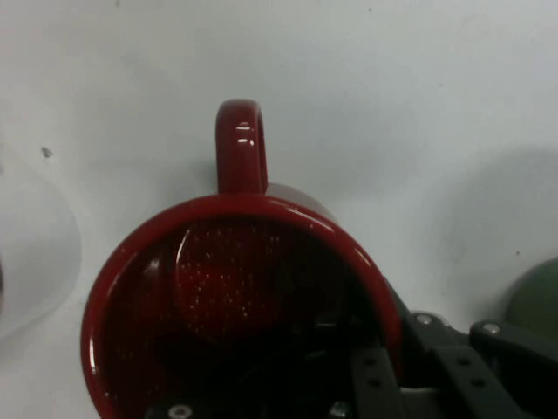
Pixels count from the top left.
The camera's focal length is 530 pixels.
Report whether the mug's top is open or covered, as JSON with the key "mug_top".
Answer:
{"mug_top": "open"}
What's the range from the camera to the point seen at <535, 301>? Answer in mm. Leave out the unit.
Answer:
248
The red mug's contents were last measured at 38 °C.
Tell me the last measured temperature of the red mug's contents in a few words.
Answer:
38 °C
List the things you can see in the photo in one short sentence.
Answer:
A red mug, a black gripper, part of a dark green object and a whitish translucent object are on or above a white surface.
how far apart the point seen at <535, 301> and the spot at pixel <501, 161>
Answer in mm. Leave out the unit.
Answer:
68
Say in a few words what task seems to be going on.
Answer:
Grasping or placing a mug
